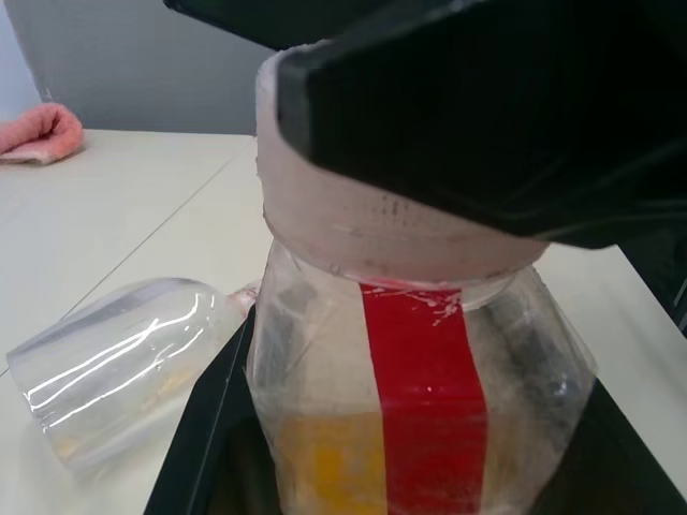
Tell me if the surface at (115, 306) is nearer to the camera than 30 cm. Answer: Yes
